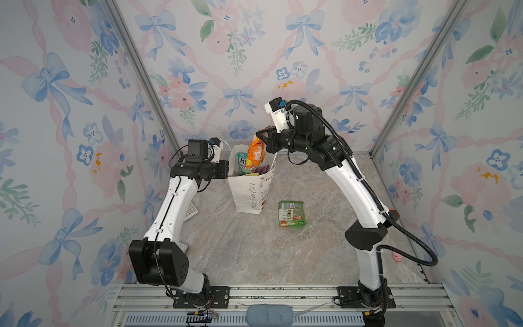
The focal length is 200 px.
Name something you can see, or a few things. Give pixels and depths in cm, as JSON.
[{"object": "white calculator", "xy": [192, 211], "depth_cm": 97.1}]
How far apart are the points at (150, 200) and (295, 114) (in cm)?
81.7
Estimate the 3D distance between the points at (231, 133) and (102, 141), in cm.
61.2
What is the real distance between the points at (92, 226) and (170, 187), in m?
0.335
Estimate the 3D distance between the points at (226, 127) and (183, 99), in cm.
25.4
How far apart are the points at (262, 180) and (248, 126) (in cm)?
43.7
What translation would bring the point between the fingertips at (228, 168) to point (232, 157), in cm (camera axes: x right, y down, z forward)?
1.0, -4.6, 5.1
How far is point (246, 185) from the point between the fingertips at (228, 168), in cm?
10.1
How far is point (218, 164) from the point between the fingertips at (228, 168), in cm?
10.5
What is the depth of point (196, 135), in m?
1.178
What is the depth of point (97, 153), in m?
0.640
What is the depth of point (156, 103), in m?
0.978
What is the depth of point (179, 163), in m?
0.570
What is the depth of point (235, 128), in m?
1.145
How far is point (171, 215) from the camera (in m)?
0.467
